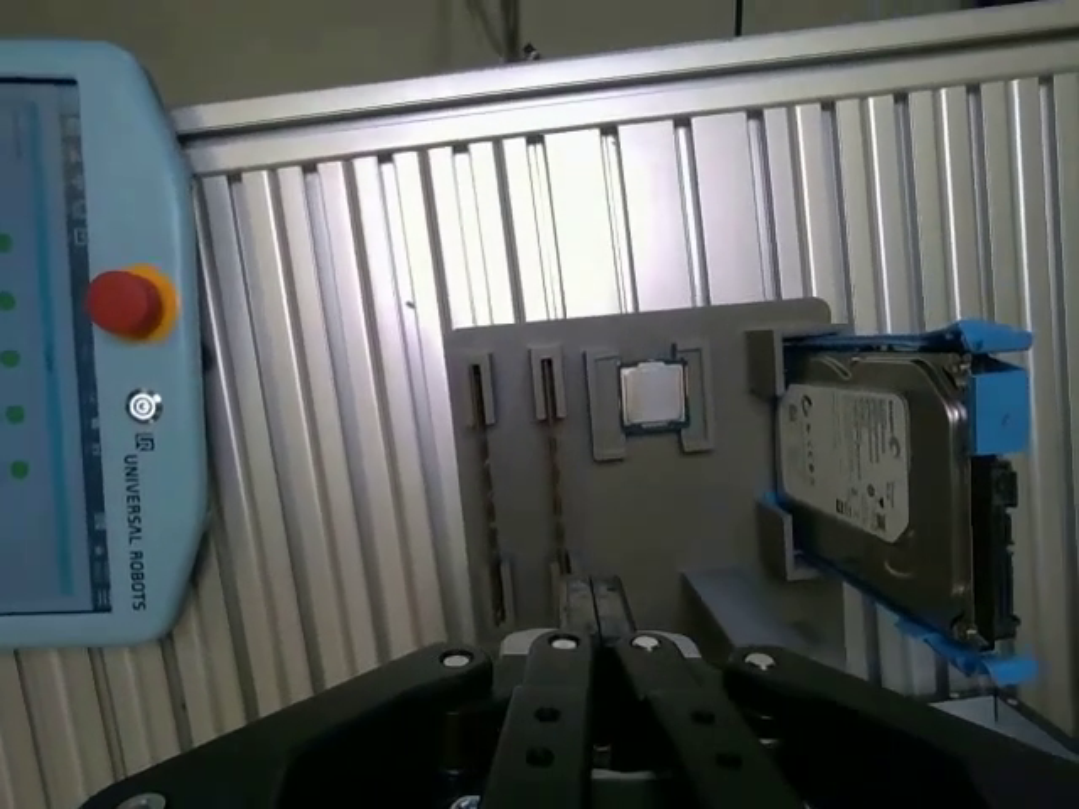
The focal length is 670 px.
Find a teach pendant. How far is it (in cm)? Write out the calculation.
Pixel: (76, 336)
Edge pixels: (103, 42), (103, 646)
Apparent size = 646 − 42 = 604 px
Actual size ≈ 29.3 cm
Distance = focal length × actual size / apparent size = 670 × 29.3 / 604 = 32.5 cm
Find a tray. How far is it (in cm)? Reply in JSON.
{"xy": [675, 521], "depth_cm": 36.3}
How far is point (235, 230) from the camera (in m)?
0.351
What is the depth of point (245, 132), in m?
0.346
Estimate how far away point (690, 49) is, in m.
0.345
